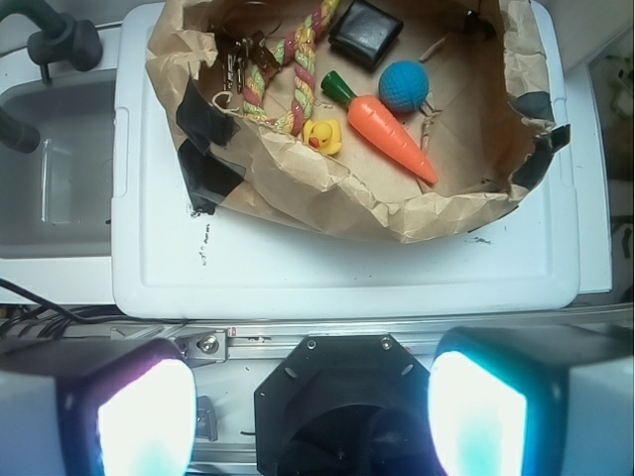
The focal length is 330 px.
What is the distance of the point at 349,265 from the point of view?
283 millimetres

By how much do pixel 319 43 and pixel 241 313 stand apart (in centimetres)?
25.5

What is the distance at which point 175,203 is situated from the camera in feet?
0.96

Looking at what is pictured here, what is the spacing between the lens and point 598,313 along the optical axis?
27.7cm

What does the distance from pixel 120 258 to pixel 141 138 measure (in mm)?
112

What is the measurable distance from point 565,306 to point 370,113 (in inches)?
9.62

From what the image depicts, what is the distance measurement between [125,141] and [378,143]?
0.23 meters

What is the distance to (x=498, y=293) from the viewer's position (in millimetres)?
277

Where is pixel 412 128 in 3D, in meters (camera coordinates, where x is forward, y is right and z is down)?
(0.287, 0.098, -0.102)

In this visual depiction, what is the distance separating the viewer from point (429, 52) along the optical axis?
28.1 centimetres

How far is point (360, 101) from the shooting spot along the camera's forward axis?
0.27 meters

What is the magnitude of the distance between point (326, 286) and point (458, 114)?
0.19m

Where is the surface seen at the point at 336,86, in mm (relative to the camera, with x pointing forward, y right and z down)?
(278, 30, -134)

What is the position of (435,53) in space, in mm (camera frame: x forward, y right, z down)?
(286, 121, -172)

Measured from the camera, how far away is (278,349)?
0.29 metres

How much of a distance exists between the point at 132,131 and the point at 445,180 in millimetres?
287

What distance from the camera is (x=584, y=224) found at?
0.925 ft

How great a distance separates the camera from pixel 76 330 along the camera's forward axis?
11.94 inches
